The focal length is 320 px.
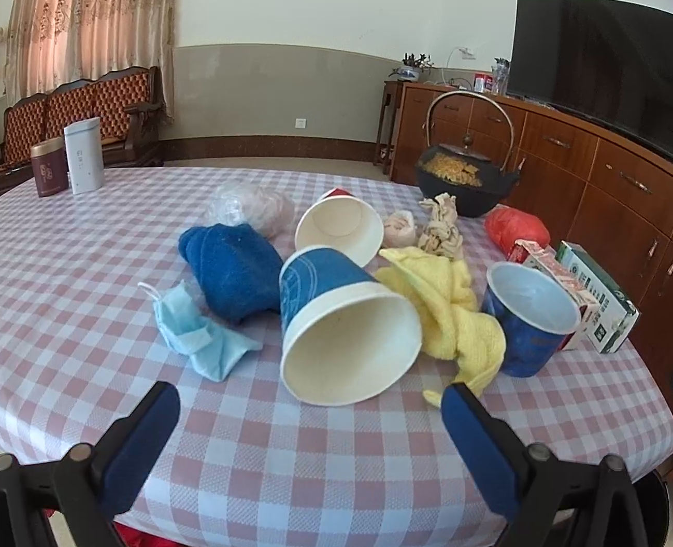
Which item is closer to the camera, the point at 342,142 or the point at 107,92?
the point at 107,92

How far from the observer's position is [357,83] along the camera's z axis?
228.3 cm

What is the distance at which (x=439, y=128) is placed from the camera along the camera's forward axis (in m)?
1.636

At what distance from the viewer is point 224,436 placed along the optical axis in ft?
0.438

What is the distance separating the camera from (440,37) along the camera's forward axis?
6.453ft

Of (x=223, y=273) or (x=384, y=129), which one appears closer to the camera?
(x=223, y=273)

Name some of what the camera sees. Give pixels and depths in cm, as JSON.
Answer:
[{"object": "blue towel", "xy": [234, 273], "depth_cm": 20.0}, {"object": "face mask", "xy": [198, 330], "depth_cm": 15.2}, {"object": "blue paper cup", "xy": [343, 325], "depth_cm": 16.3}, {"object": "checked table", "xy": [58, 314], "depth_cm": 17.6}]

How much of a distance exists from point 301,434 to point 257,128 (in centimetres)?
258.8

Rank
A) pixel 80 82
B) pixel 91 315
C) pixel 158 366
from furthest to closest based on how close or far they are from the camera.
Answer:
1. pixel 80 82
2. pixel 91 315
3. pixel 158 366

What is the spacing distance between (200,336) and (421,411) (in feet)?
0.422

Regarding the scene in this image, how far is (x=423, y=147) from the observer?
181.5cm

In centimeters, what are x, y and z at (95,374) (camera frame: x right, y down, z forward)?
(-14.6, 6.0, 14.5)

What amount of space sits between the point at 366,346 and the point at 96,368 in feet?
0.550

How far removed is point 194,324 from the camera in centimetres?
15.3

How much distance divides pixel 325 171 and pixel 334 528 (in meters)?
2.336

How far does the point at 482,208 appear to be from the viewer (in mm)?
434

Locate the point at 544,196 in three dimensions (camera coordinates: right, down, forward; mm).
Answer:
(811, -308, 1011)

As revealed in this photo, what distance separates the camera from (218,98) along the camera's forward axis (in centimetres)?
209.6
